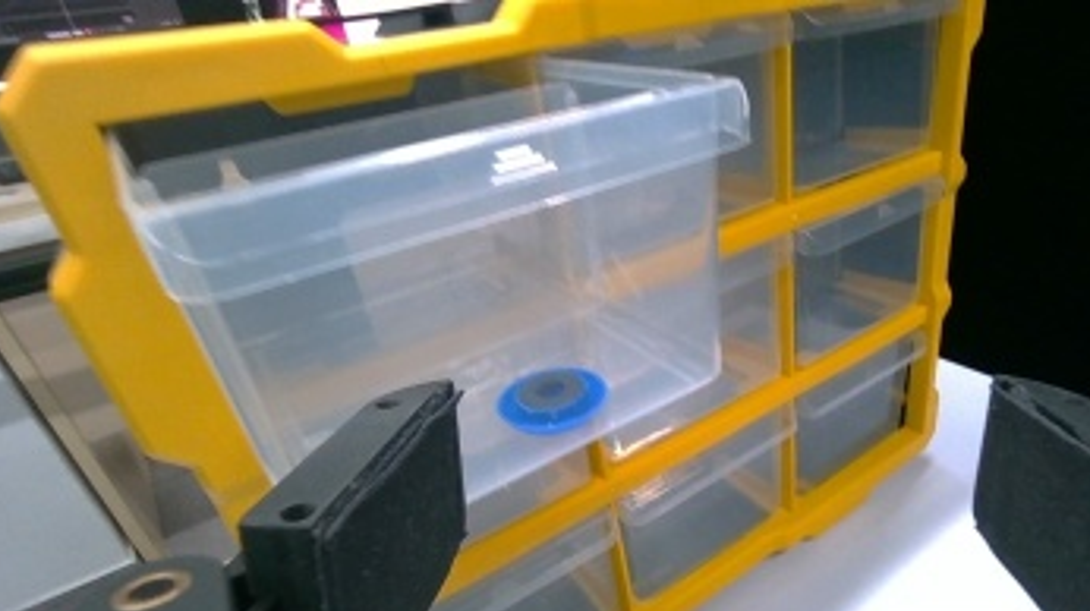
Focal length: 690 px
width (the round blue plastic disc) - 16 mm
